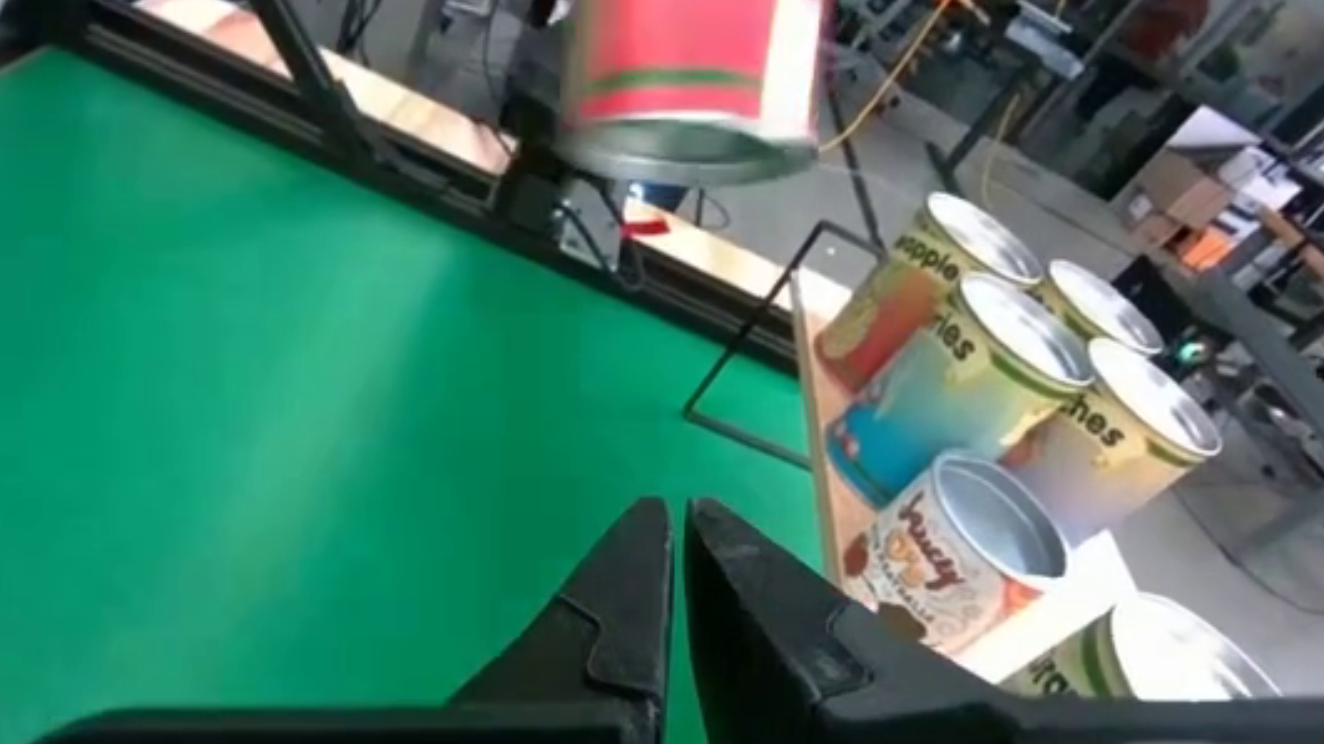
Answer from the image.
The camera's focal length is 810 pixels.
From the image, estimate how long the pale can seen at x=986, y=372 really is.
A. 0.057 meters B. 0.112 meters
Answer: B
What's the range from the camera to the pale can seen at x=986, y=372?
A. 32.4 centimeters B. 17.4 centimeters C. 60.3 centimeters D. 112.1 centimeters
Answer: A
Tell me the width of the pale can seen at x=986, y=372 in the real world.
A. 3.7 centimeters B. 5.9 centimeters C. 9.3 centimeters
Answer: B
